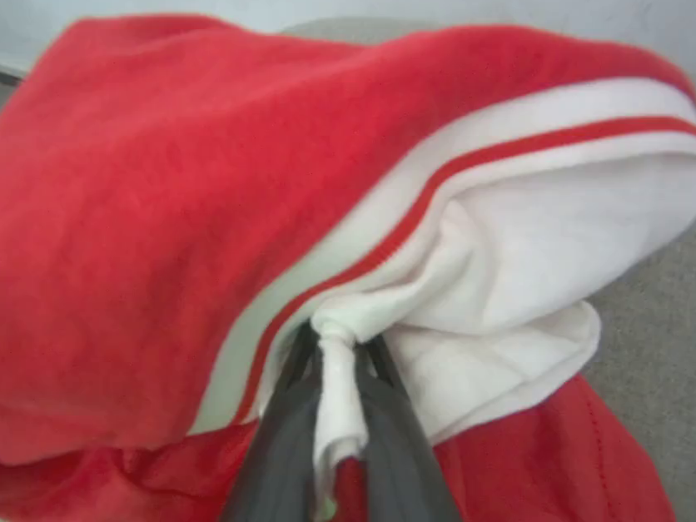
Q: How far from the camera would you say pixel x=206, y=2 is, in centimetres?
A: Estimated at 46.4 centimetres.
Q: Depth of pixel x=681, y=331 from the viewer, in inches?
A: Its depth is about 6.0 inches.
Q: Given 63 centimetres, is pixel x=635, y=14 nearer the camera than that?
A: Yes.
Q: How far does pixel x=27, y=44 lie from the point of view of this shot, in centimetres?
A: Around 75.3 centimetres.
